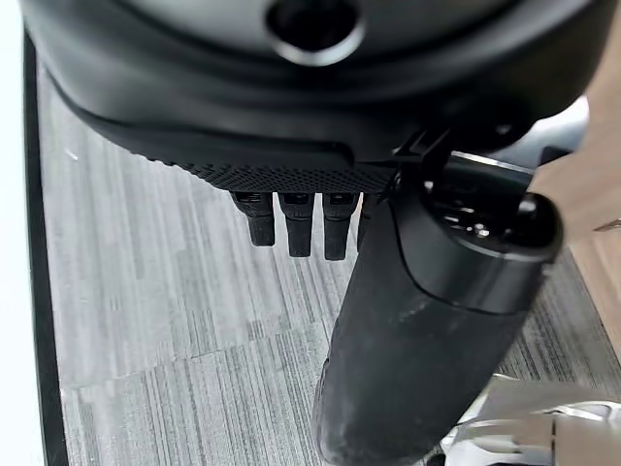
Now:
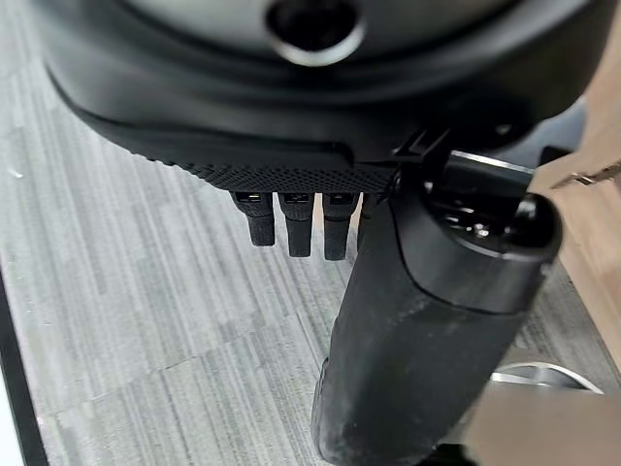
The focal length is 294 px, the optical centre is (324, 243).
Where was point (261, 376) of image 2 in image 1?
[281, 378]
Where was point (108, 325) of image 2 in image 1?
[141, 309]
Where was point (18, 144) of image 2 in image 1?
[79, 128]
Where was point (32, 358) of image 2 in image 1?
[64, 331]
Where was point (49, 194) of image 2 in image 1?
[102, 179]
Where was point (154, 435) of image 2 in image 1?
[171, 422]
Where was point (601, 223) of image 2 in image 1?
out of view
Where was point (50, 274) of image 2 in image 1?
[93, 253]
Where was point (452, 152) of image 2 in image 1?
on the gripper
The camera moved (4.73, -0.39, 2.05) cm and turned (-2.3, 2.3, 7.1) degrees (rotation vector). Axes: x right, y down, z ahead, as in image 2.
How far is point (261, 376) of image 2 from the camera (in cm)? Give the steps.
Match in image 1: (281, 378)
Lens distortion: small
Corrected for the turn = (281, 378) rotated by (2.3, -2.3, -7.1) degrees = (286, 370)
Disparity in x = 286 - 261 = 25 px
Pixels from centre = 286 - 324 = -38 px
Depth = (focal length * move right - pixels from centre * move ahead) / disparity = (294 * 4.73 - (-38) * 2.05) / 25 = (1390.62 - (-77.9)) / 25 = 1468.52 / 25 = 58.7 cm
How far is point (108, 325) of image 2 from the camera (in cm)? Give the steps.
Match in image 1: (141, 309)
Lens distortion: small
Corrected for the turn = (141, 309) rotated by (2.3, -2.3, -7.1) degrees = (135, 321)
Disparity in x = 135 - 108 = 27 px
Pixels from centre = 135 - 324 = -189 px
Depth = (focal length * move right - pixels from centre * move ahead) / disparity = (294 * 4.73 - (-189) * 2.05) / 27 = (1390.62 - (-387.45)) / 27 = 1778.07 / 27 = 65.9 cm
